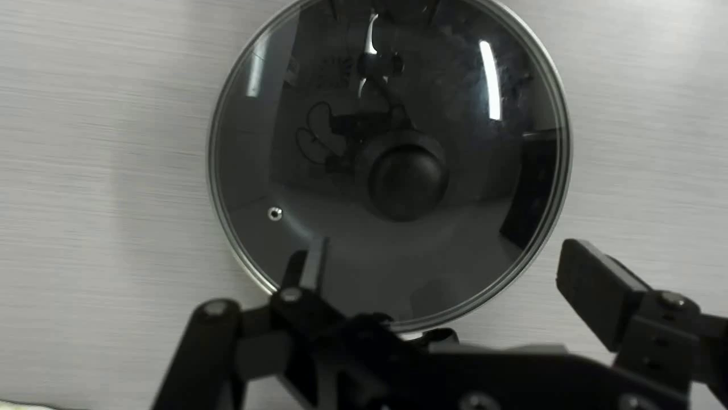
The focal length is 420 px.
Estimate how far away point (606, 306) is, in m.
0.13
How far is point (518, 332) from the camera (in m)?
0.47
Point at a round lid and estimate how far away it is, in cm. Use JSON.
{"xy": [390, 152], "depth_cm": 26.1}
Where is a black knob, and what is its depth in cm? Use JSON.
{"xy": [408, 175], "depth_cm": 25.7}
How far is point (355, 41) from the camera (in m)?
0.28
